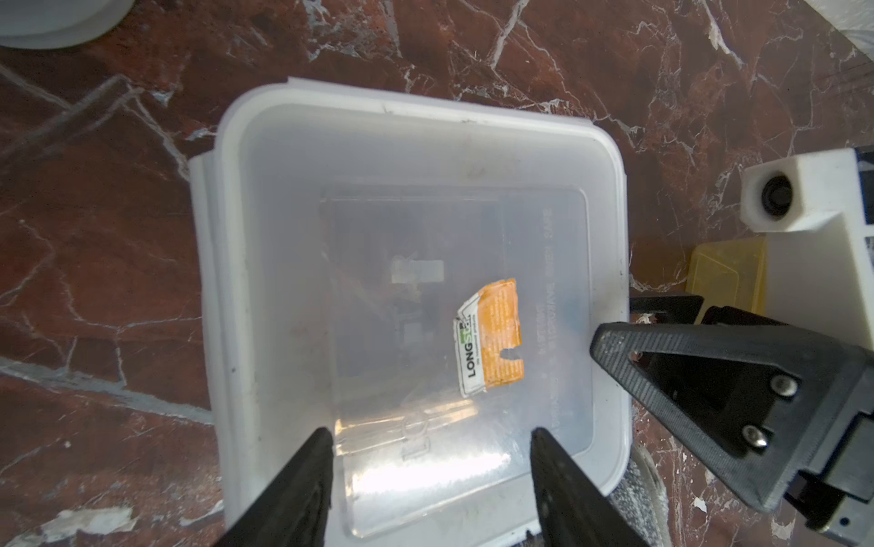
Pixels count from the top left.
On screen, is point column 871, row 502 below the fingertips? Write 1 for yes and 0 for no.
1
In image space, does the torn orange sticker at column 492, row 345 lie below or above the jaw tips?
above
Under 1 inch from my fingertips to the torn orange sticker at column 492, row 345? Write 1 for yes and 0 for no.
0
